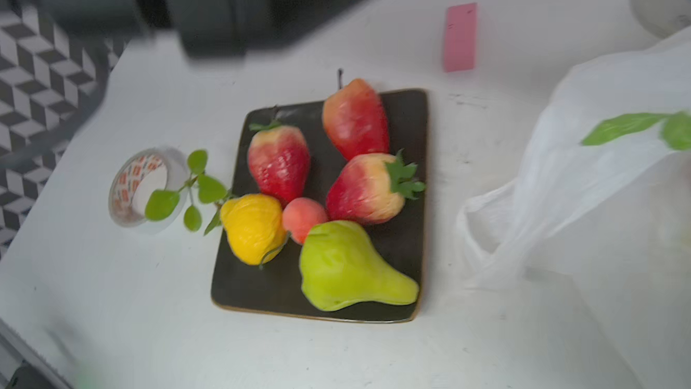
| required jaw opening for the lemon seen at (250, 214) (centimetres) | 4.9 |
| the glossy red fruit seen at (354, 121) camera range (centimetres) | 29.6 |
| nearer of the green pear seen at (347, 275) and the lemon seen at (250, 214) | green pear |
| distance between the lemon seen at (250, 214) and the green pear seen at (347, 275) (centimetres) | 11.0 |
